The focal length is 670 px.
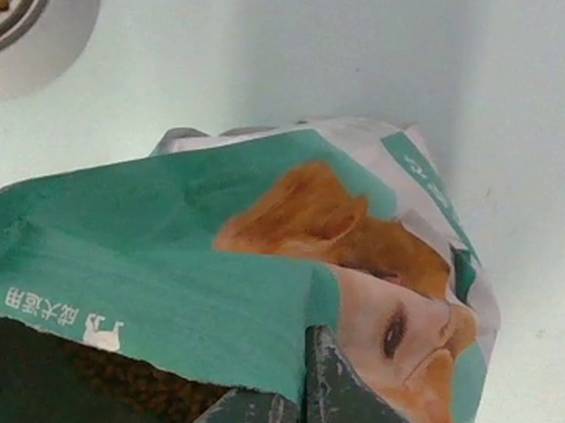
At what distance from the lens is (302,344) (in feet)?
0.404

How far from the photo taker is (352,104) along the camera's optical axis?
1.569ft

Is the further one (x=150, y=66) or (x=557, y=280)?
(x=557, y=280)

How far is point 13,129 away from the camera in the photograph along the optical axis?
447mm

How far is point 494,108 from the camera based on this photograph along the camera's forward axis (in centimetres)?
49.3

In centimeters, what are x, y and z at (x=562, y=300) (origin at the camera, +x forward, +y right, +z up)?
(51.0, 21.8, -7.0)

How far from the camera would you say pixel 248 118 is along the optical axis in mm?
468

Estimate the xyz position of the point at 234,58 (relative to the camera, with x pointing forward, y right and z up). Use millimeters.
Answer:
(465, -32, 104)

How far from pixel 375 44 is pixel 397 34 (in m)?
0.017

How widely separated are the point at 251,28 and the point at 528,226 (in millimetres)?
250

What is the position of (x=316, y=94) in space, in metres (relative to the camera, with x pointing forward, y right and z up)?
(0.474, 0.024, 0.081)

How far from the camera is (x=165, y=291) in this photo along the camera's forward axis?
12.3 cm

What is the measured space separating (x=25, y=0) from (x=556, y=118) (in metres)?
0.376

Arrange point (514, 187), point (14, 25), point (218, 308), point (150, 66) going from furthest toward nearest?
point (514, 187) → point (150, 66) → point (14, 25) → point (218, 308)

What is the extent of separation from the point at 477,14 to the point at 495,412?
0.985ft

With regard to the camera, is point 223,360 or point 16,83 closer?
point 223,360

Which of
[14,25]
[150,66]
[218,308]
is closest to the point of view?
[218,308]

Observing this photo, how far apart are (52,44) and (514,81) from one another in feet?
1.052

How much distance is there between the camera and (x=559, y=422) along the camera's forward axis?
0.515 meters

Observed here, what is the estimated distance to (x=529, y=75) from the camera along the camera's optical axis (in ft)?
1.629

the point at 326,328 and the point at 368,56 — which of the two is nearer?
the point at 326,328

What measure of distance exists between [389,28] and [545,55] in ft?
0.397

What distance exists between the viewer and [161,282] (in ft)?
0.408
